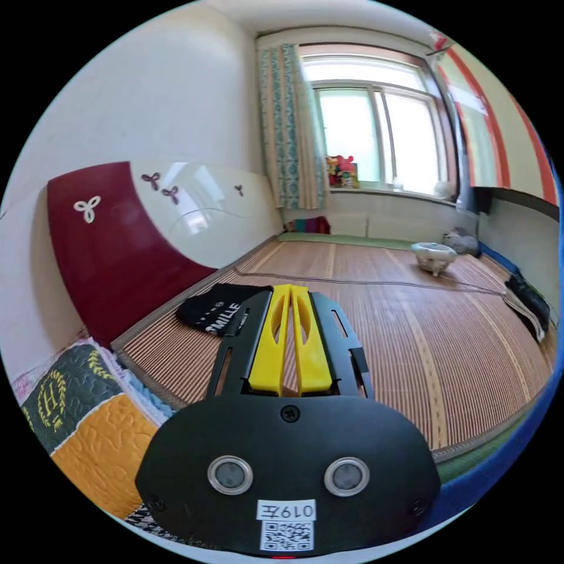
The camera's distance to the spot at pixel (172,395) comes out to 0.38 m.
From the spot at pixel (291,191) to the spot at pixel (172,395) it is 2.18 m.
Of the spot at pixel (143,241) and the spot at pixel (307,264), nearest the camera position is the spot at pixel (143,241).
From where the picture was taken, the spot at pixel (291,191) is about 1.87 m away.
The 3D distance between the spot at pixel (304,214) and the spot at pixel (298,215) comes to 0.09 m.
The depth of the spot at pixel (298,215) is 2.12 m.
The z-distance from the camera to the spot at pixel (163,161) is 0.59 m.
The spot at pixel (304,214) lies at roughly 2.09 m from the camera.
